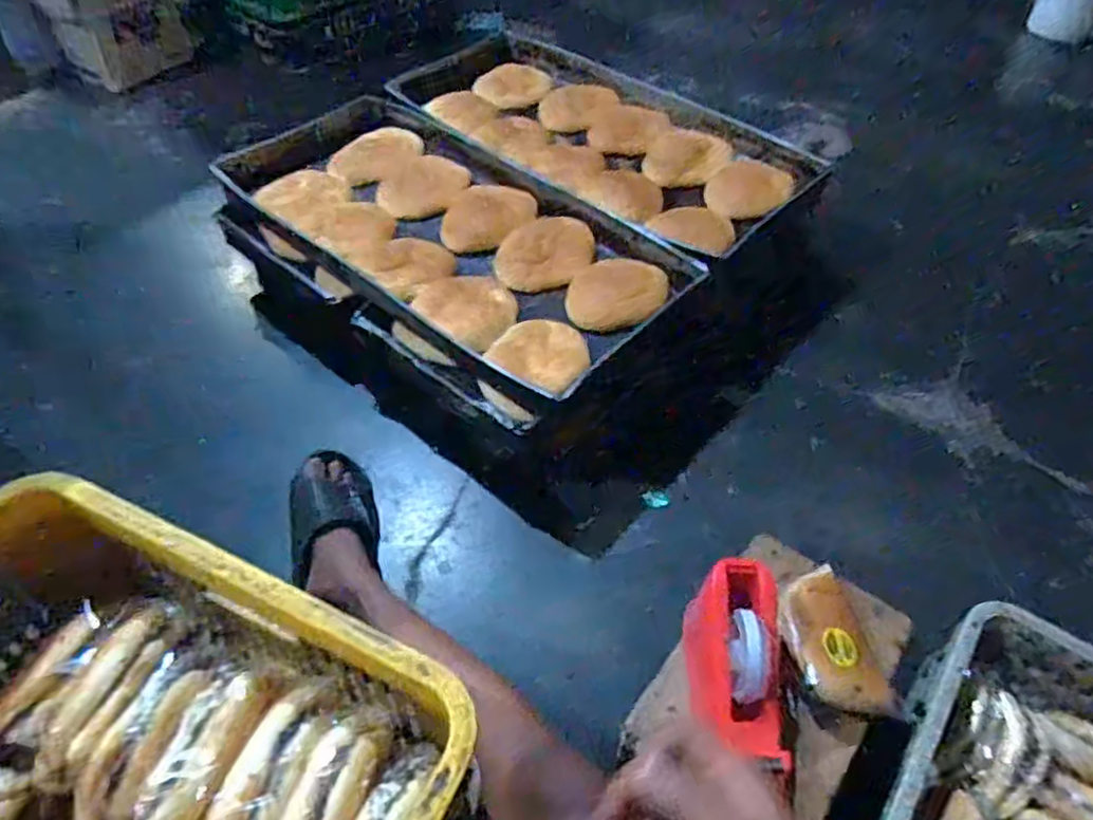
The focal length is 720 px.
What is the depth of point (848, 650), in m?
0.70
